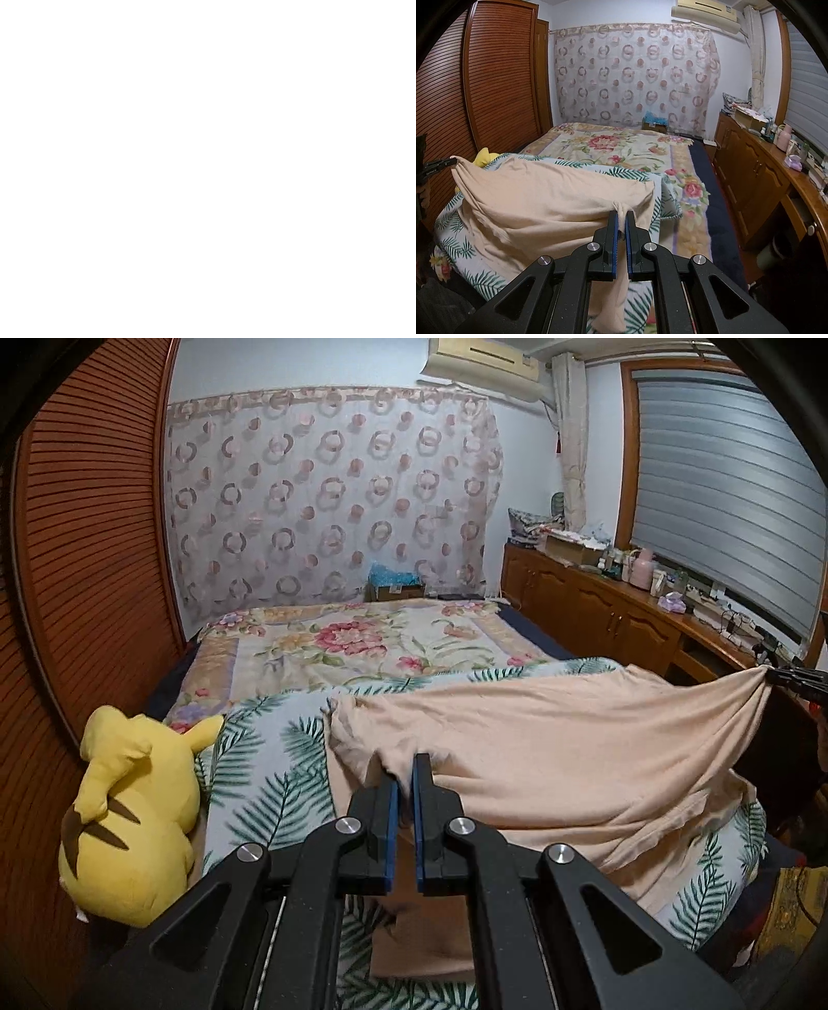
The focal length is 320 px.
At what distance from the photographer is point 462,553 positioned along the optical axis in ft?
6.88

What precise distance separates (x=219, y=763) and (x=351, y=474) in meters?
1.94

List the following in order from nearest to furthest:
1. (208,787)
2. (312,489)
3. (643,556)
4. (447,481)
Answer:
1. (208,787)
2. (643,556)
3. (312,489)
4. (447,481)

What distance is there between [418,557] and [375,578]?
34.4 cm

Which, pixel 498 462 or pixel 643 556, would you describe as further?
pixel 498 462

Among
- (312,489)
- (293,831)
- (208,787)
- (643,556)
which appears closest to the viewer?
(293,831)

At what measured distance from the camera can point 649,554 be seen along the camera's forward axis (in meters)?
1.33

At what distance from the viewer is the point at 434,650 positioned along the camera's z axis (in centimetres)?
109.3

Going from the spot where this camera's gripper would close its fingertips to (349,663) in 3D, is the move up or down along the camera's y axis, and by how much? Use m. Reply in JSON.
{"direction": "up", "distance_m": 0.105}

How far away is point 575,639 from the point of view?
1.69m

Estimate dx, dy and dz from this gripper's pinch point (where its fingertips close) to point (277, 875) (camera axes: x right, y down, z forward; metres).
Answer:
(-0.031, 0.011, -0.068)

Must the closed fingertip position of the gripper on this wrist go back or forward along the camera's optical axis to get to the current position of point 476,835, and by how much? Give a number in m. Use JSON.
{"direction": "back", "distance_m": 0.058}

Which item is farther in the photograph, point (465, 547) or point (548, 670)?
point (465, 547)

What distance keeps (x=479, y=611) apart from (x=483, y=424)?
1.43m

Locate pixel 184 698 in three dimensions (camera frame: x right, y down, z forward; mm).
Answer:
(-572, 34, 682)

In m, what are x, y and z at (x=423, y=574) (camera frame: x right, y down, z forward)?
(0.114, -0.763, 2.111)

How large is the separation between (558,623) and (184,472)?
2.50 metres

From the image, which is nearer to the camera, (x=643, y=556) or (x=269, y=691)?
(x=269, y=691)

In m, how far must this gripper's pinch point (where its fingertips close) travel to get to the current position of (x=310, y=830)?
0.16

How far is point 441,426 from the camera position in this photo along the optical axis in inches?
61.48

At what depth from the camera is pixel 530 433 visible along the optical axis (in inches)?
65.62

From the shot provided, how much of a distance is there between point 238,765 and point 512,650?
3.459 feet

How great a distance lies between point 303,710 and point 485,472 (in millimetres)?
2174

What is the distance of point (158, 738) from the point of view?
0.42m

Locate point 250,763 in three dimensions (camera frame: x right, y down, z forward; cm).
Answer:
(-15.9, 8.0, 29.6)

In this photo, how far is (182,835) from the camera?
15.36 inches

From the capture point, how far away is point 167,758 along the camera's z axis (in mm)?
415
